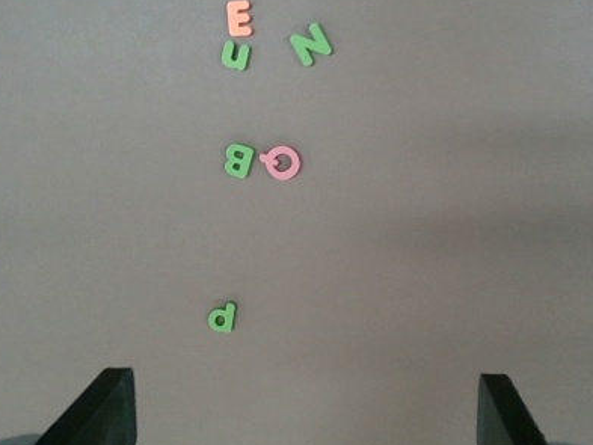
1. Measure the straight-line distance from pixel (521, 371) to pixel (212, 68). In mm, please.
Around 436 mm.
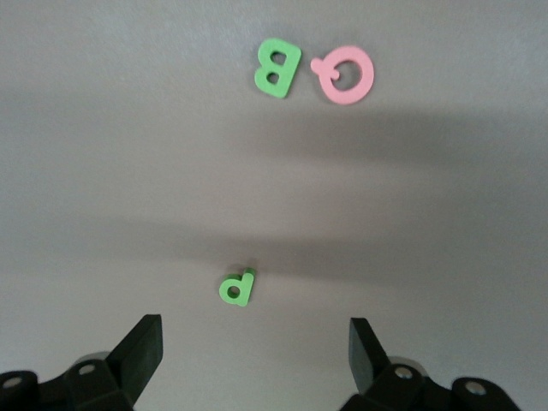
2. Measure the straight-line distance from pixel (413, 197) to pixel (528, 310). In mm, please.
Around 136 mm.
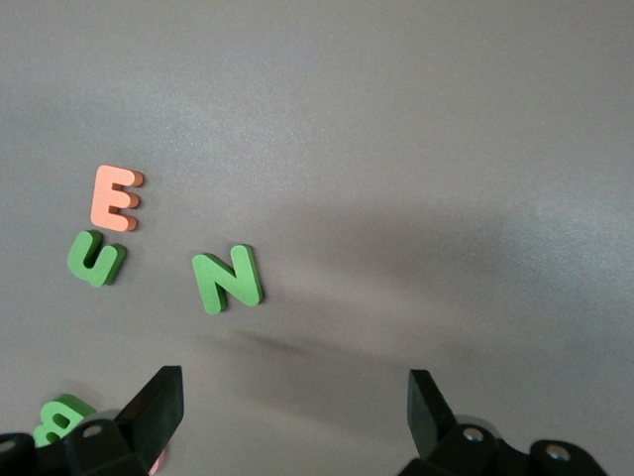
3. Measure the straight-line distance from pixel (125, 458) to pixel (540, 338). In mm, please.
Around 189 mm.
